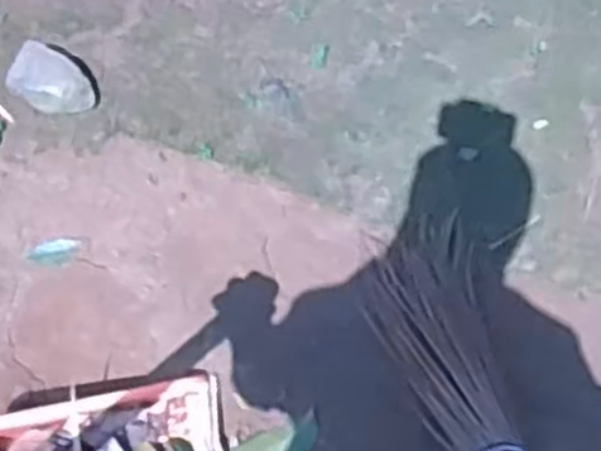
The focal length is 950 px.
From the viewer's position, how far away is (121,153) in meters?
1.291

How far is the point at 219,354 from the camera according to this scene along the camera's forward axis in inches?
48.22

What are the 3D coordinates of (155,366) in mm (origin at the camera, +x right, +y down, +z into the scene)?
(-187, 183, 1207)

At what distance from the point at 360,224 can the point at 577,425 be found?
1.236 feet

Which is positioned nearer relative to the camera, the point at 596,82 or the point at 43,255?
the point at 43,255

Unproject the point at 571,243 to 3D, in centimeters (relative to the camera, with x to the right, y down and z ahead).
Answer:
(35.7, 2.5, 129.9)

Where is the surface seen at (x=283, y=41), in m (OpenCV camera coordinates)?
(-0.025, -0.259, 1.347)

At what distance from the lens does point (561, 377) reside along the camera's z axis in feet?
4.138

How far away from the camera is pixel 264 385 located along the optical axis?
3.995 feet

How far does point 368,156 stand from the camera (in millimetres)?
1303

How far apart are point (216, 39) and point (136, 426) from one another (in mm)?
554

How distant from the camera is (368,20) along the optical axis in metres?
1.368

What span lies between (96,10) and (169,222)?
0.330 meters

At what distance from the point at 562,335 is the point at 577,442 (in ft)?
0.464

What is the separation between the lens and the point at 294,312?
4.089 ft

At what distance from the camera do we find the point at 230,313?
4.087 ft

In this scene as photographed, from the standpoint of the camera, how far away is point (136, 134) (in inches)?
50.97

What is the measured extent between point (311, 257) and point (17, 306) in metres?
0.393

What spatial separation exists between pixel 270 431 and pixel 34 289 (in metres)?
0.359
